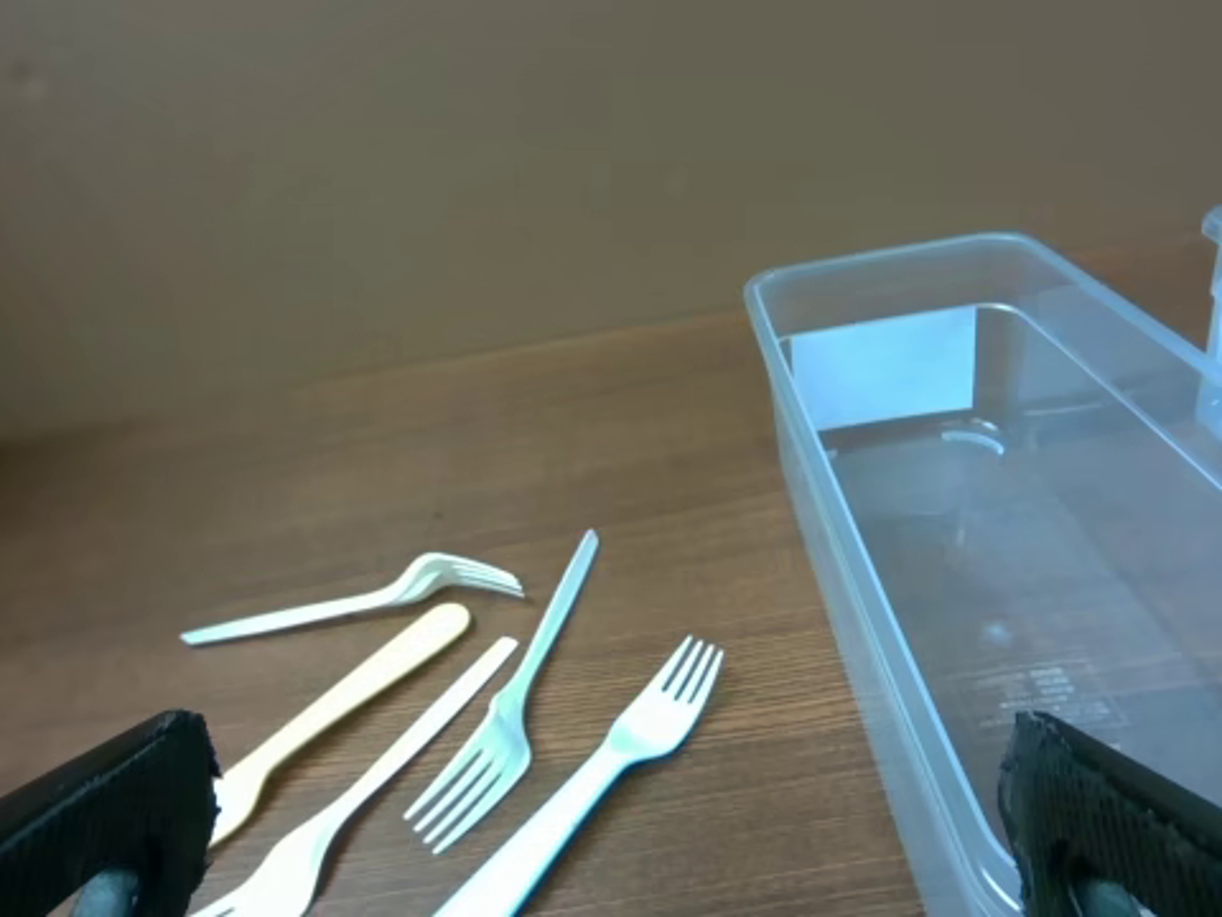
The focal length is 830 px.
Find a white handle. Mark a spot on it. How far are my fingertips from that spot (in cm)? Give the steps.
Where the fingertips would meet: at (604, 754), depth ≈ 9.5 cm
White handle: at (434, 632), depth ≈ 36.3 cm
Forward = object depth − fingertip depth = 36.3 − 9.5 = 26.8 cm
Right of the fingertips ≈ -7.8 cm
Down from the fingertips ≈ 4.1 cm
Straight-line distance = √(forward² + right² + down²) = √(26.8² + (-7.8)² + 4.1²) = 28.2 cm
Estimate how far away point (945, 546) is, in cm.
35.6
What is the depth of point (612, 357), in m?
0.577
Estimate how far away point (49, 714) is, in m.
0.370
